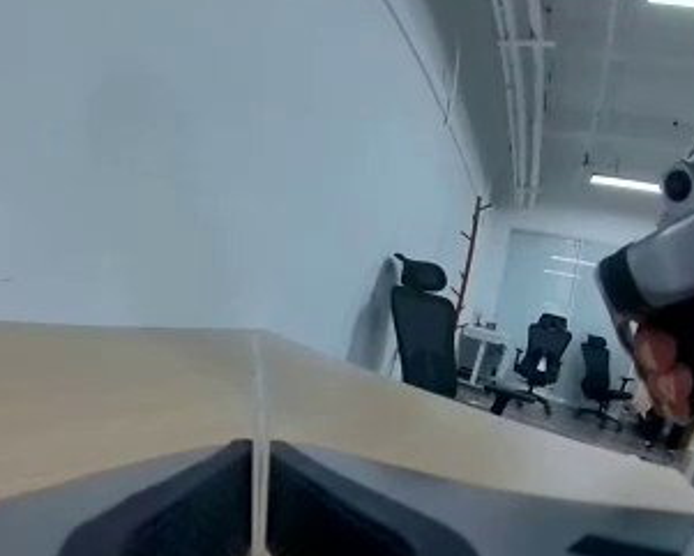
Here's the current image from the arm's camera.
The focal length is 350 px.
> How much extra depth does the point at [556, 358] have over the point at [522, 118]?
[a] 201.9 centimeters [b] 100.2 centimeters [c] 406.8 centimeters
[b]
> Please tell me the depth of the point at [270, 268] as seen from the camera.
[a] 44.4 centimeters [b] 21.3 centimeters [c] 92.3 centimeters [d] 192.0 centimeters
[c]
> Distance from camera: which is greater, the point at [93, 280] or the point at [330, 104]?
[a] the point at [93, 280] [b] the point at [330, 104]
[b]
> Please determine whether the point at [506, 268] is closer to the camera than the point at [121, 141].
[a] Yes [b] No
[b]
